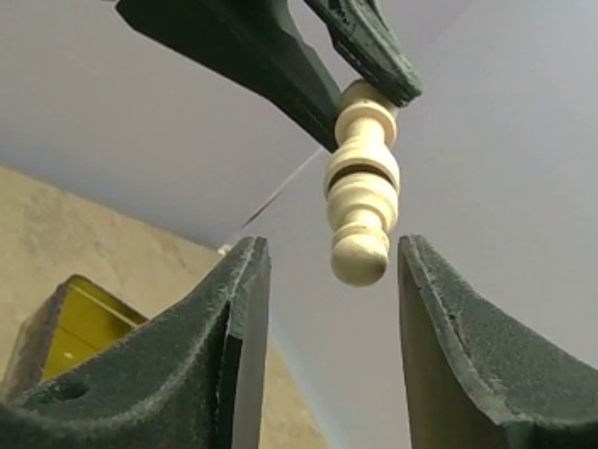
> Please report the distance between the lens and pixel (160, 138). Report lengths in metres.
0.837 metres.
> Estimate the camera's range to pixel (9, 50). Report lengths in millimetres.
681 millimetres.
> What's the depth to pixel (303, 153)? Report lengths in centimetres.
97.3 centimetres.
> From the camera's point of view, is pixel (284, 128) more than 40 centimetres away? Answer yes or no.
Yes.
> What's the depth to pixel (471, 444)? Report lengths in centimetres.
6.4 centimetres.
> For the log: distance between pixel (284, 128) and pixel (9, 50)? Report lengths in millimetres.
349 millimetres.
